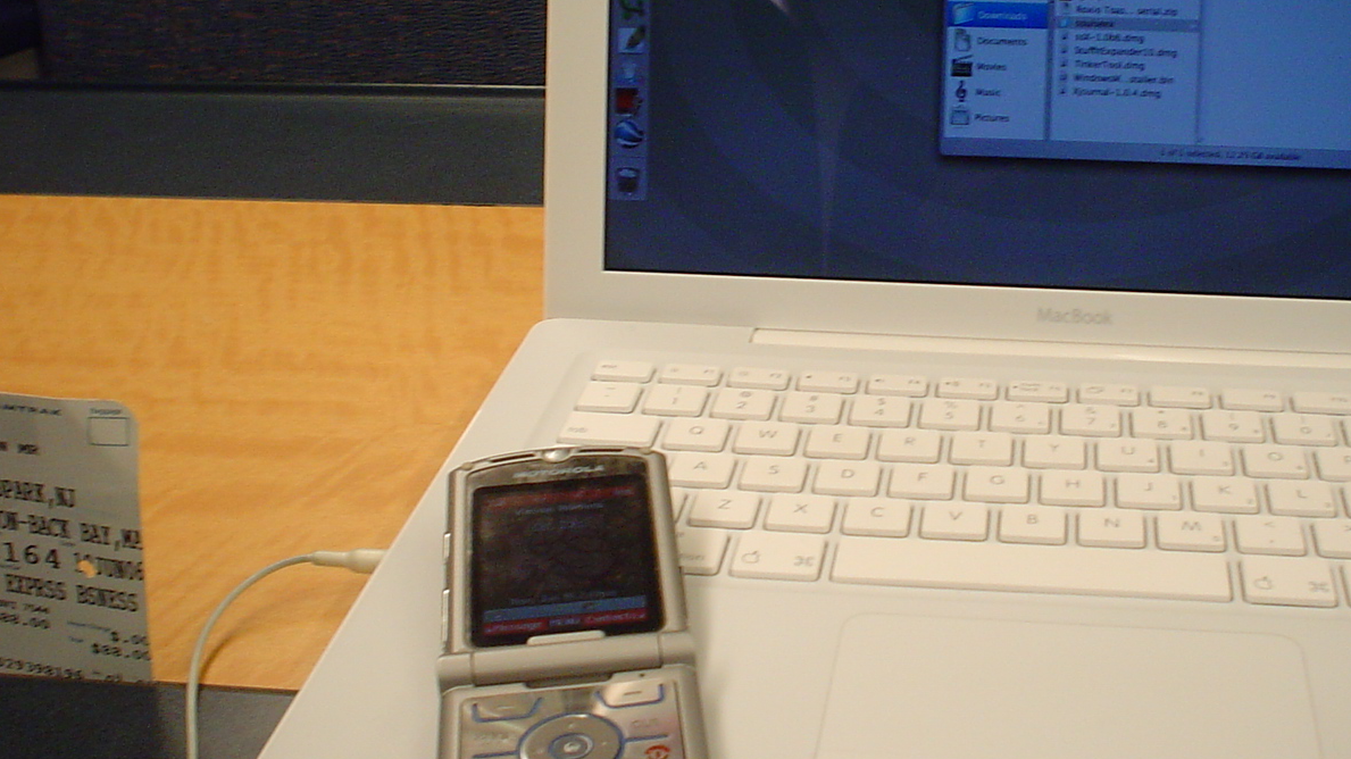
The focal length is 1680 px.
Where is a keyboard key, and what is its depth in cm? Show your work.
Location: (1034, 570)
Opposite edges: (834, 559), (1231, 582)
Span in the image = sqrt((1231 - 834)^2 + (582 - 559)^2) = 398 px
Real span ≈ 9.5 cm
Depth = focal length * real span / span in the image = 1680 * 9.5 / 398 = 40.1 cm
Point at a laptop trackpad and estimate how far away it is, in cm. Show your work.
Location: (1072, 735)
Opposite edges: (826, 720), (1319, 755)
Span in the image = sqrt((1319 - 826)^2 + (755 - 720)^2) = 494 px
Real span ≈ 10.5 cm
Depth = focal length * real span / span in the image = 1680 * 10.5 / 494 = 35.7 cm
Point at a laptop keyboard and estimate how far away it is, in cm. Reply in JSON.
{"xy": [1134, 491], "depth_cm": 42.5}
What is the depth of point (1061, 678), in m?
0.370
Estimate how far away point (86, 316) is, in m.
0.573
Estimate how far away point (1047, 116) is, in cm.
48.7
